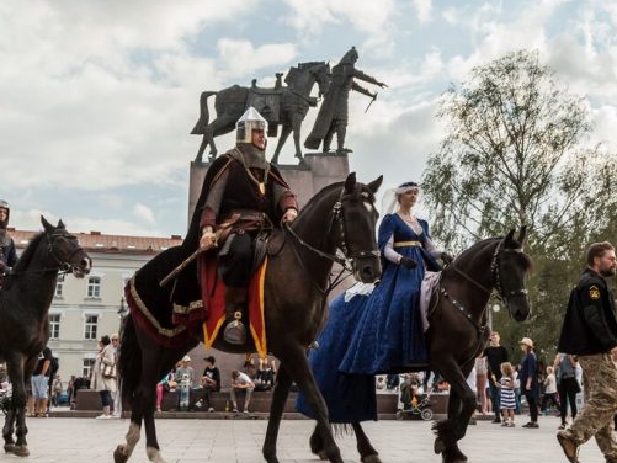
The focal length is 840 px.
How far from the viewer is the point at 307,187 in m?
26.0

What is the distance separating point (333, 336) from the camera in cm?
844

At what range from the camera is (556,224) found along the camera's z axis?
34641 millimetres

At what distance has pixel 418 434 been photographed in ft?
51.1

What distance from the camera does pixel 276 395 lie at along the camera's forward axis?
6.87m

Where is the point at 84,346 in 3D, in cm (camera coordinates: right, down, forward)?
(-1850, 954, 6818)

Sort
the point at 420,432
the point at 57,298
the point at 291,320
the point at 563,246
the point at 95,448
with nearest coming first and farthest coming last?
the point at 291,320, the point at 95,448, the point at 420,432, the point at 563,246, the point at 57,298

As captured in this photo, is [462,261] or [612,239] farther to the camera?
[612,239]

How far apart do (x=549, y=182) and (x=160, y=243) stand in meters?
49.1

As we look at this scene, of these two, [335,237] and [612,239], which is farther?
[612,239]

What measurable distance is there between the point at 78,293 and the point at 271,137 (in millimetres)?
46248

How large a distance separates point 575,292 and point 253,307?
3.58 m

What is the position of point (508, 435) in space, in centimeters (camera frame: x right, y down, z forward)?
(357, 368, 1582)

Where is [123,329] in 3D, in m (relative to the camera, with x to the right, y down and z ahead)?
(-1.73, 0.92, 7.77)

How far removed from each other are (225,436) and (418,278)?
21.6 feet

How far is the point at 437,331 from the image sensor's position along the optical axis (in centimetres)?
792

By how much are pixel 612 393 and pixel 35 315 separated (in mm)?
5859

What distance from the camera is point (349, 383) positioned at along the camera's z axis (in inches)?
325

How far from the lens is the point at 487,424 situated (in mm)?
21586

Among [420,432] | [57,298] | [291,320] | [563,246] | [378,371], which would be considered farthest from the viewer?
[57,298]

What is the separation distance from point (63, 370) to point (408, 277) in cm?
6360

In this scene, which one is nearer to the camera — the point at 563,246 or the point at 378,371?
the point at 378,371

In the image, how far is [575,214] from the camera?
3469cm
